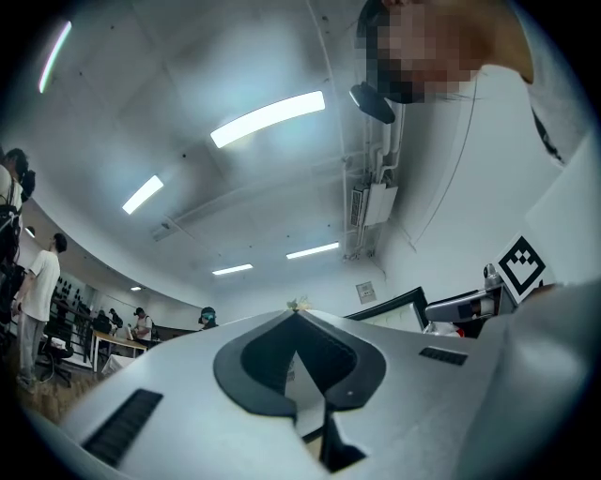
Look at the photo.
Input: Report the depth value at the spot at pixel (326, 216).
A) 10.9 ft
B) 19.5 ft
C) 6.1 ft
D) 3.4 ft
Output: A
Input: how far is it the spot at pixel (362, 242) to the spot at pixel (177, 180)
A) 15.1 ft
B) 27.3 ft
Output: A
Input: distance the spot at pixel (382, 160) and the spot at pixel (201, 228)
A) 12.6 ft
B) 20.9 ft
Output: A
Input: What distance is there between the spot at pixel (426, 269) and the spot at pixel (326, 216)?
A) 20.7 ft
B) 7.8 ft
C) 12.7 ft
D) 4.8 ft
Output: B
Input: Check the photo: how much farther is the spot at pixel (362, 242) than the spot at pixel (201, 228)?
A) 4.4 ft
B) 1.7 ft
C) 7.0 ft
D) 2.8 ft
Output: D
Input: Please report the distance between the lens and the spot at pixel (177, 180).
A) 16.3 ft
B) 25.3 ft
C) 10.5 ft
D) 6.8 ft
Output: D
